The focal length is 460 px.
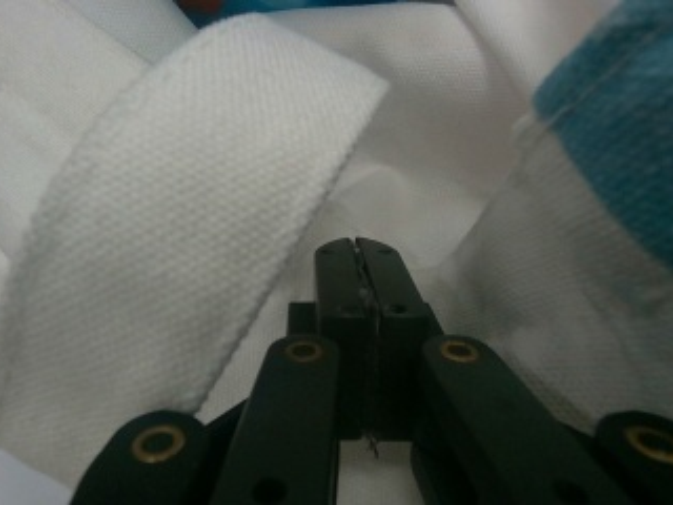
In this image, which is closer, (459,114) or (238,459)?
(238,459)

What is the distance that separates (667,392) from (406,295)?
4.1 centimetres

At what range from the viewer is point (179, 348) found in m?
0.072

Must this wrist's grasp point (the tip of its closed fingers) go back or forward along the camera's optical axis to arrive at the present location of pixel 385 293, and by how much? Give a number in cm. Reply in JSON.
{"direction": "back", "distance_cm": 2.8}

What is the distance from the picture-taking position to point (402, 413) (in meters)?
0.081

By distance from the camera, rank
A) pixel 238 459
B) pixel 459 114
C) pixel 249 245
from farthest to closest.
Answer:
1. pixel 459 114
2. pixel 249 245
3. pixel 238 459

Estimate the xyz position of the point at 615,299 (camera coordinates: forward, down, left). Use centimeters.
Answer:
(7.5, 0.8, -4.4)

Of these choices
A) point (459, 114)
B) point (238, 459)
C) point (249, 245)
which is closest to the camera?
point (238, 459)

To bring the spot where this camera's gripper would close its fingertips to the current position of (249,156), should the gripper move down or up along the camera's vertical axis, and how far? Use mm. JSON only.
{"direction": "up", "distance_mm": 22}

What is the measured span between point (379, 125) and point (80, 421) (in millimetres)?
150

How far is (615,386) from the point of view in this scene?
0.249 feet

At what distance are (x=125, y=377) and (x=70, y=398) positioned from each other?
0.038ft

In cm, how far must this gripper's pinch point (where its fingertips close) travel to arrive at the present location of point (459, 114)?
10.3

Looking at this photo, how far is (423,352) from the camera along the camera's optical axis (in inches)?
2.80

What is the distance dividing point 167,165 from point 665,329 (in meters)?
0.079

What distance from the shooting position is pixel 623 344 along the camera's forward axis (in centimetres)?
7.5

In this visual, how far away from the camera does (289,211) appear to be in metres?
0.074

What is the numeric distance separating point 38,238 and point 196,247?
0.079 feet

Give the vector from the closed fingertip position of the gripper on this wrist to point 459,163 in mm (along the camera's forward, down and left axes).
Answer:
(76, -43, -47)

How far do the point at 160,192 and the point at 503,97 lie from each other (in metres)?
0.151

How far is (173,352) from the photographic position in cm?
7.2

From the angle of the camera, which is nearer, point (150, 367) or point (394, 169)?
point (150, 367)

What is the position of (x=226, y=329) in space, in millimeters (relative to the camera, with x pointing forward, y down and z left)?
(72, 12, 18)

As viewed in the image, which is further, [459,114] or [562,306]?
[459,114]

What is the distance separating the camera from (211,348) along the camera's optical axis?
0.238 ft

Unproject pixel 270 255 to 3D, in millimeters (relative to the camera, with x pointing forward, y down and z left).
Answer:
(73, 1, 11)

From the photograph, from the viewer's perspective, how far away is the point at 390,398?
8.1 cm
